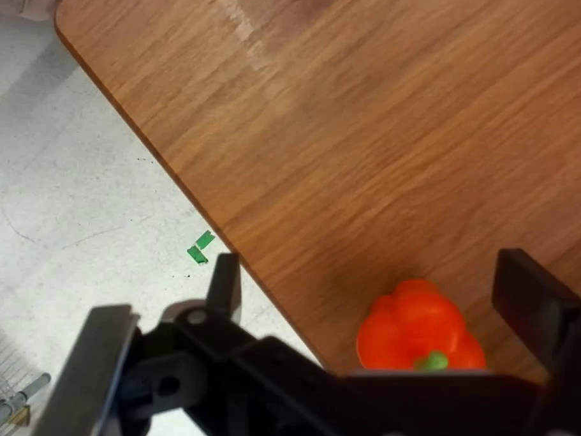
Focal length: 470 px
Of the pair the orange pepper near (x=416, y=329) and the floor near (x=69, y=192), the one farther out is the floor.
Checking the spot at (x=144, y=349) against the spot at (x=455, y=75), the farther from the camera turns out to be the spot at (x=455, y=75).
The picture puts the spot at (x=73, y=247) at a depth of 43 inches.
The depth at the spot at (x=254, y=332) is 42 inches.
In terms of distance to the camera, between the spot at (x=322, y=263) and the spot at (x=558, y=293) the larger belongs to the spot at (x=322, y=263).
